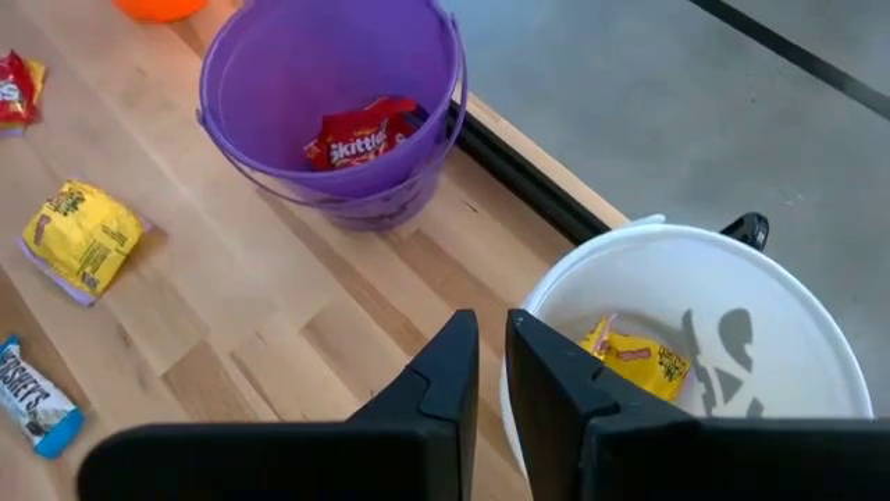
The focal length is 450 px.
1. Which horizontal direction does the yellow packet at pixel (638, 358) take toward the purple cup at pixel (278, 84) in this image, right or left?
left
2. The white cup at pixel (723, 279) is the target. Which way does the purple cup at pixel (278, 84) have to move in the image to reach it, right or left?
right
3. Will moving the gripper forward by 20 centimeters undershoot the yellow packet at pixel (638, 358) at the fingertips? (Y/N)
N
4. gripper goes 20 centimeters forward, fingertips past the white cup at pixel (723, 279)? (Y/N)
Y
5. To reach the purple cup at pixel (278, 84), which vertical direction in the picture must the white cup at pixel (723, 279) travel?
up
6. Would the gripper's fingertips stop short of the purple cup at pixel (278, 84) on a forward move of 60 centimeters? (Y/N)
N
